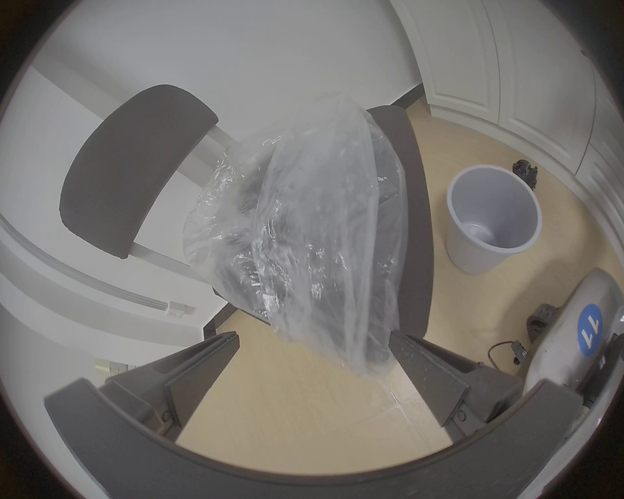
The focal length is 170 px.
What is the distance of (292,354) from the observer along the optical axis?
0.620 metres

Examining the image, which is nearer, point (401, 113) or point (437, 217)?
point (401, 113)

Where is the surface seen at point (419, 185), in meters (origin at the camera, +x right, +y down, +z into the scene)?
(0.114, -0.070, 0.153)

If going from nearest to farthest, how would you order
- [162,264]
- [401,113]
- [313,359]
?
[401,113] < [162,264] < [313,359]

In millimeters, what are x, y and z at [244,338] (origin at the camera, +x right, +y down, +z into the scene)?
(-364, 473, 796)

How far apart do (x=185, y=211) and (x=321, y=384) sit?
29.83 inches

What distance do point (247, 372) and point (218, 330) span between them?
383 millimetres

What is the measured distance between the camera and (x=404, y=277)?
12.4 cm

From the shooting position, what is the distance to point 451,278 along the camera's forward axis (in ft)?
1.394

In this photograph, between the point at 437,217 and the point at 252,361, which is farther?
the point at 252,361

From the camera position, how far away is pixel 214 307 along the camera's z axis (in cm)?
81.9

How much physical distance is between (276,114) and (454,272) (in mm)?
903

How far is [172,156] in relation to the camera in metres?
0.249

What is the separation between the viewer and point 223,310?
869 millimetres

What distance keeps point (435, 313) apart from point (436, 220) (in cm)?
31.8

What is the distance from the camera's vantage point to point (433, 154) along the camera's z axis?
0.598 m

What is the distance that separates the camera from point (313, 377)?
1.765ft

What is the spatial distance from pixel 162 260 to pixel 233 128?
606 mm

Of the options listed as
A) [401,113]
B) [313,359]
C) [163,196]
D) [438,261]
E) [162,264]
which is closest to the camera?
[401,113]

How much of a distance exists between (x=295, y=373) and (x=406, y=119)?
0.831 meters

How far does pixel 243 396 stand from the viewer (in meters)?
0.655

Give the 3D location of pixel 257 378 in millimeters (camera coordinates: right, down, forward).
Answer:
(-264, 614, 658)
